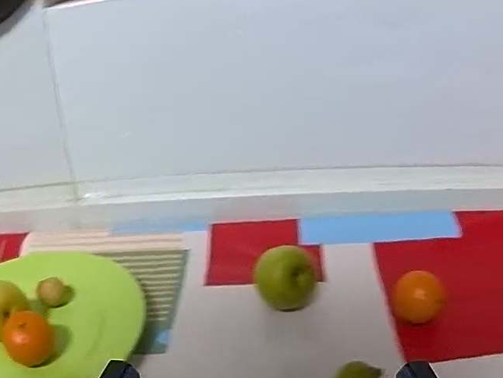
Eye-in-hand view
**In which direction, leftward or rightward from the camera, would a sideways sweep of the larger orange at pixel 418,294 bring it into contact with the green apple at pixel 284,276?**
leftward

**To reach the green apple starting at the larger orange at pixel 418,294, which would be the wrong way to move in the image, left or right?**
right

